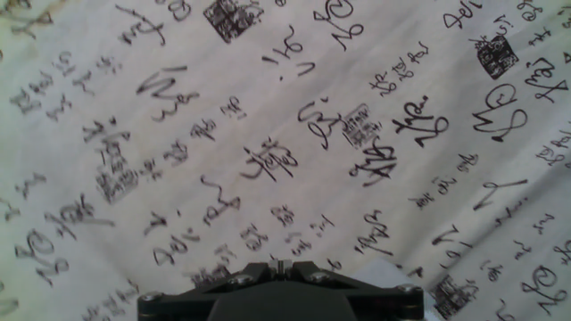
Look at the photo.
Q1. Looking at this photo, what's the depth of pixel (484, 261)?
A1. Approximately 35.8 cm.

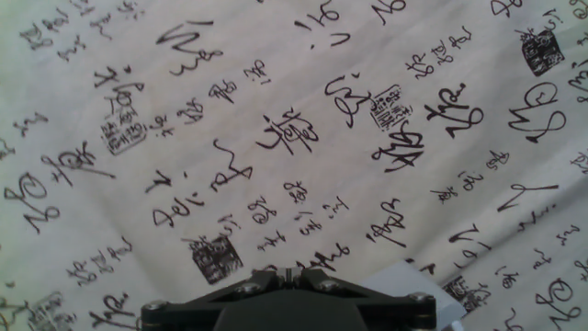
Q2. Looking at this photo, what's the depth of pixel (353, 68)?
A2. Approximately 32.5 cm.

